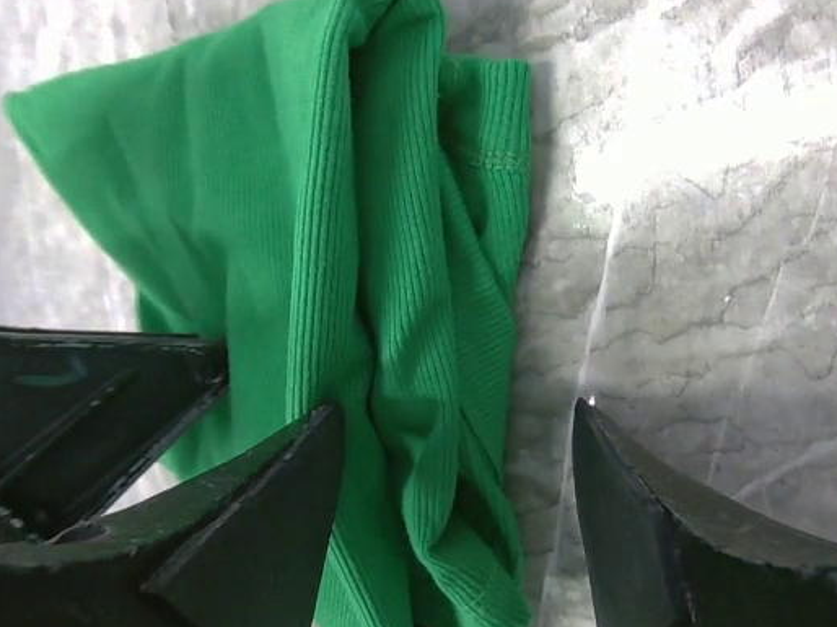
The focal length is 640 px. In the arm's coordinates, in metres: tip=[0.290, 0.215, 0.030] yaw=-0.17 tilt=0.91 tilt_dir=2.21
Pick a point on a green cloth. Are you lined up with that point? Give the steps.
Green cloth: pixel (305, 178)
Spot straight below the gripper: (455, 421)
Error right in the picture ≈ -0.021 m
Error up in the picture ≈ 0.054 m
Picture right, in the arm's axes = (cos(yaw), sin(yaw)) = (cos(-0.17), sin(-0.17)) = (0.986, -0.169)
Picture up, in the arm's axes = (-sin(yaw), cos(yaw)) = (0.169, 0.986)
Move = error right × picture right + error up × picture up = -0.021 × (0.986, -0.169) + 0.054 × (0.169, 0.986) = (-0.012, 0.057) m
Goal = tip + move = (0.290, 0.215) + (-0.012, 0.057) = (0.278, 0.272) m
Length of the move = √((-0.012)² + 0.057²) = 0.058 m
Lined up (within 0.02 m)? 0.058 ≥ 0.02, so no
